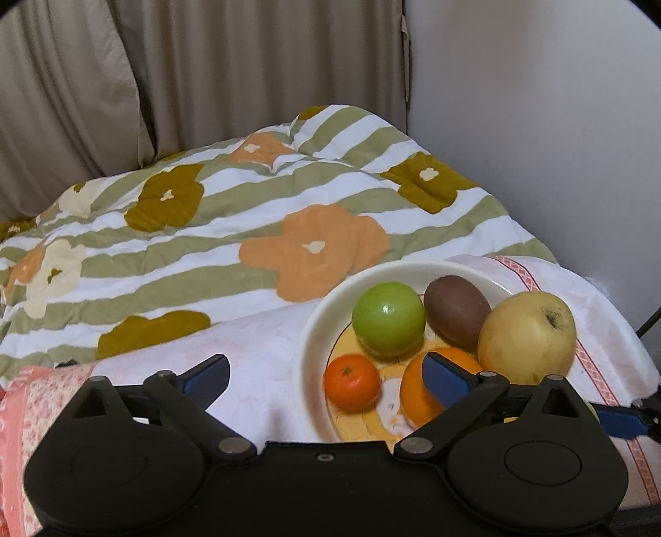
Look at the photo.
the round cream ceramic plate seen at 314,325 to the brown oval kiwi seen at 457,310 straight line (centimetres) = 11
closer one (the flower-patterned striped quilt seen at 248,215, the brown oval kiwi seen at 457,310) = brown oval kiwi
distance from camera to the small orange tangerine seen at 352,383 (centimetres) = 19
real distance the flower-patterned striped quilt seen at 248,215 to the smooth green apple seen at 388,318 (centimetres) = 54
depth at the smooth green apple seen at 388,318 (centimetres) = 20
